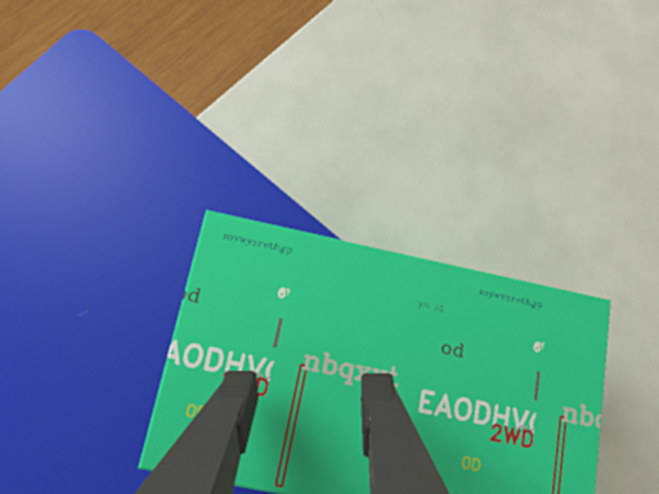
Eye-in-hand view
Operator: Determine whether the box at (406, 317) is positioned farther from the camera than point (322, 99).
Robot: No
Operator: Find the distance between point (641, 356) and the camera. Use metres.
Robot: The camera is separated from point (641, 356) by 0.25 metres.
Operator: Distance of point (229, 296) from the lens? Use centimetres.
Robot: The z-distance from the camera to point (229, 296) is 15 centimetres.
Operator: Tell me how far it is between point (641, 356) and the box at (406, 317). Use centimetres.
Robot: Taking depth into account, point (641, 356) and the box at (406, 317) are 18 centimetres apart.
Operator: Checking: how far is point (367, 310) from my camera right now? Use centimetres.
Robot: In camera coordinates, point (367, 310) has a depth of 15 centimetres.
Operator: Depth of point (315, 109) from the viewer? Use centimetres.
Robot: Seen from the camera, point (315, 109) lies at a depth of 26 centimetres.
